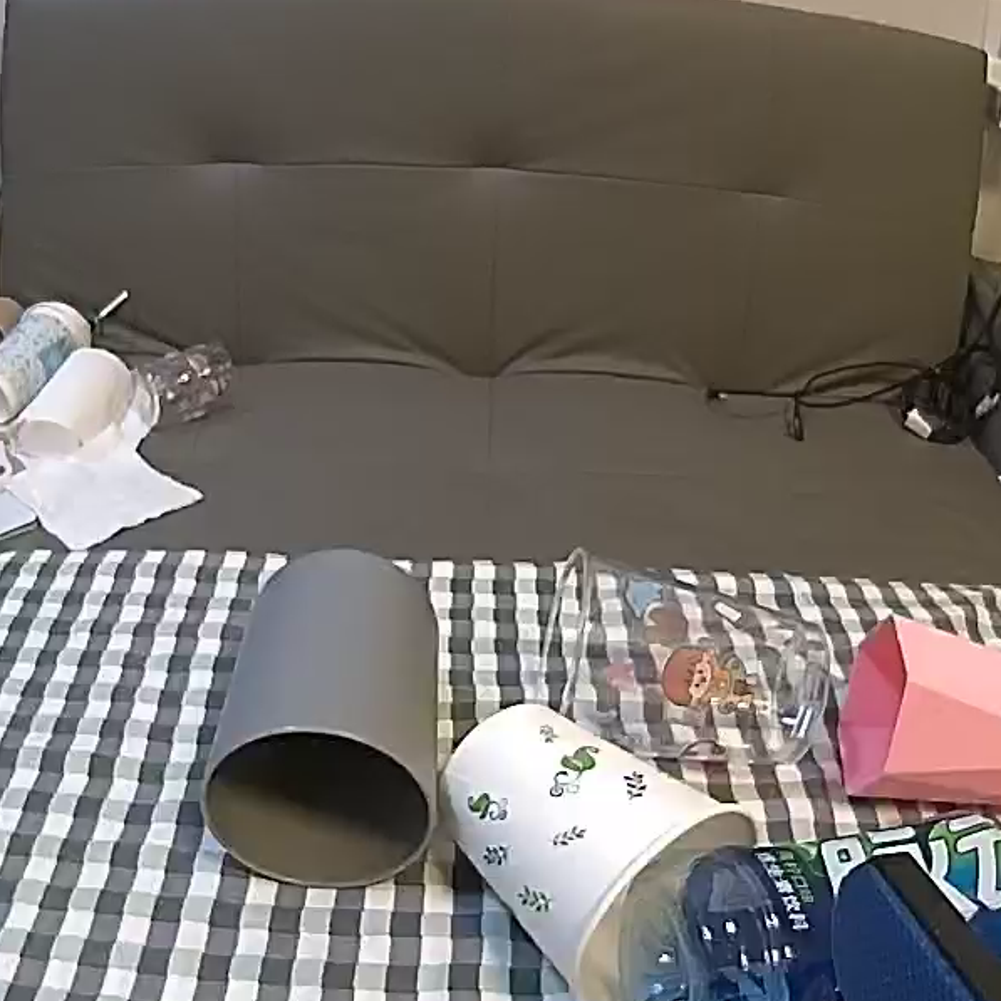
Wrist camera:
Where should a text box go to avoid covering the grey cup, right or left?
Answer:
Right
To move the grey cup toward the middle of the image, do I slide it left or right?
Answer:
Right
